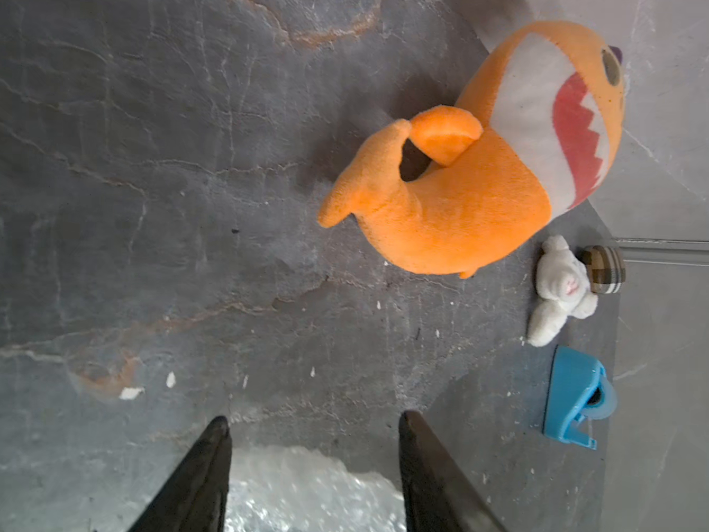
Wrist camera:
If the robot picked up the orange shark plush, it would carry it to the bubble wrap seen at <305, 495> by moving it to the left in the frame.
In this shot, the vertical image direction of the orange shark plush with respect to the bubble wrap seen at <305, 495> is up.
